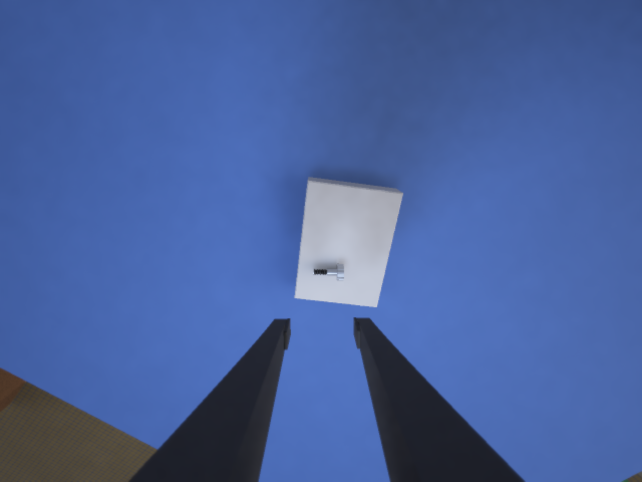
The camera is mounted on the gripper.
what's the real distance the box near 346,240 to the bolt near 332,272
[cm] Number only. 2.5
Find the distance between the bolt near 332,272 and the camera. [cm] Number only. 19.7
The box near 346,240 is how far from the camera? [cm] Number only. 19.8
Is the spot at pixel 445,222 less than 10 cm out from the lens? No
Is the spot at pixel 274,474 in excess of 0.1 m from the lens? Yes
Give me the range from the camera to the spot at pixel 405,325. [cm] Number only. 24.7
